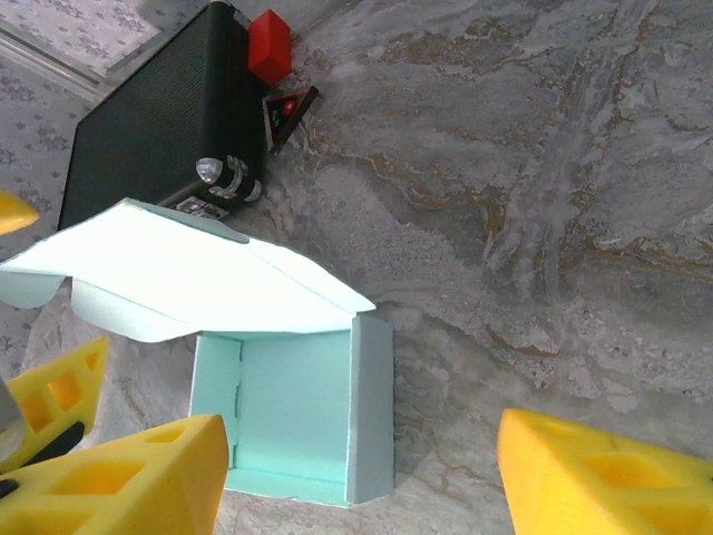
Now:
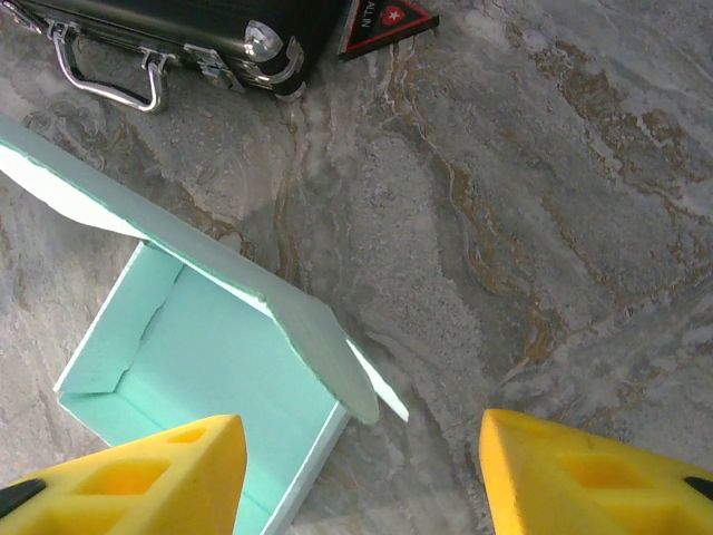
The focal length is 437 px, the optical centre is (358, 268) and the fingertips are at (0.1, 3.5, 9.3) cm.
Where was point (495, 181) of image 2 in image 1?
[399, 142]
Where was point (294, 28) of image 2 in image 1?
[228, 152]
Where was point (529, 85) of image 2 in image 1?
[388, 75]
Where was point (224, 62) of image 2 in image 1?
[203, 200]
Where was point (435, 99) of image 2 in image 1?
[338, 129]
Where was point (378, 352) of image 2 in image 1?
[387, 308]
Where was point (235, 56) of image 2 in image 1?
[203, 190]
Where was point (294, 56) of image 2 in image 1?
[237, 166]
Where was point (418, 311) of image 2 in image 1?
[398, 260]
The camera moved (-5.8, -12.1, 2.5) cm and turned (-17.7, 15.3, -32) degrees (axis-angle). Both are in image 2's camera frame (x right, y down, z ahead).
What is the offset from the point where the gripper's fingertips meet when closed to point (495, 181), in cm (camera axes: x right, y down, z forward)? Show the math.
In image 1: (399, 142)
Lens distortion: small
Without the rotation = (399, 142) rotated by (17.7, -15.3, 32) degrees = (394, 1)
Parallax in y = 1 − 181 = -180 px
Pixels from centre = 1 − 268 = -267 px
Depth = (focal length × move down − pixels from centre × move ahead) / parallax = (437 × (-12.1) − (-267) × 2.5) / (-180) = (-5287.7 − (-667.5)) / (-180) = -4620.2 / (-180) = 25.7 cm
Right of the camera = (x − centre x) × depth / focal length = (495 − 358) × 25.7 / 437 = 8.1 cm
Down from the camera = (y − centre y) × depth / focal length = (181 − 268) × 25.7 / 437 = -5.1 cm
From the fingertips = (right, down, depth) − fingertips = (8.1, -5.1, 25.7) − (0.1, 3.5, 9.3) = (8.0, -8.6, 16.4) cm
Is that point where the fingertips would close? no
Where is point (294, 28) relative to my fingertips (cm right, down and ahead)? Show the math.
In image 1: (228, 152)
Lens distortion: small
Without the rotation = (228, 152) rotated by (17.7, -15.3, 32) degrees = (210, -138)
Parallax in y = -138 − 28 = -166 px
Pixels from centre = -138 − 268 = -406 px
Depth = (focal length × move down − pixels from centre × move ahead) / parallax = (437 × (-12.1) − (-406) × 2.5) / (-166) = (-5287.7 − (-1015)) / (-166) = -4272.7 / (-166) = 25.7 cm
Right of the camera ≈ -3.8 cm
Down from the camera ≈ -14.3 cm
From the fingertips = (right, down, depth) − fingertips = (-3.8, -14.3, 25.7) − (0.1, 3.5, 9.3) = (-3.9, -17.8, 16.4) cm
Is that point where the fingertips would close? no
